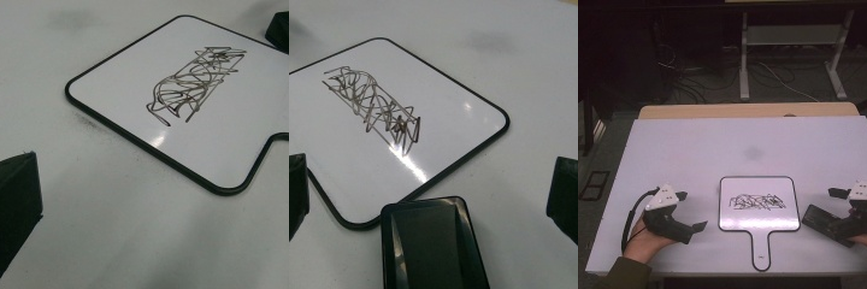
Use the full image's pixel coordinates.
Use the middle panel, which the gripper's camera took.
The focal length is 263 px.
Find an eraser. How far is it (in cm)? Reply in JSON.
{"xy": [429, 245], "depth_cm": 13.2}
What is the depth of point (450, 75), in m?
0.269
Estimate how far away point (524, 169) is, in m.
0.189
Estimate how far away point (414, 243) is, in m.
0.134
